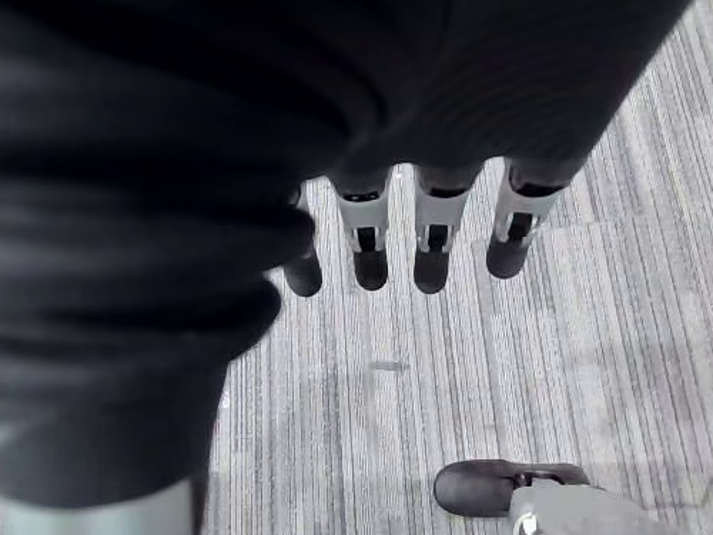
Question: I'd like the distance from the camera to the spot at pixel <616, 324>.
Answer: 56.1 centimetres.

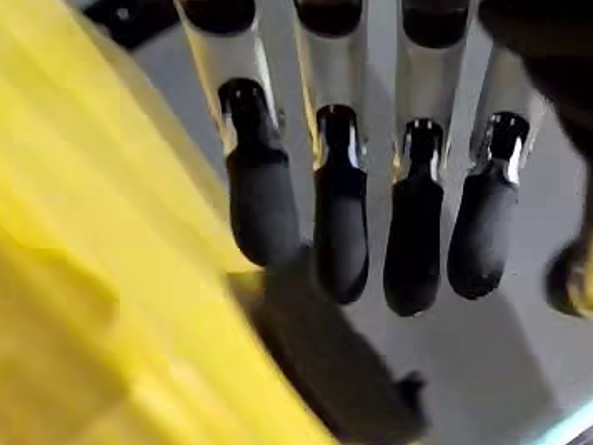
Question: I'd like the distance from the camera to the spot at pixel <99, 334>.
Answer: 15.6 centimetres.

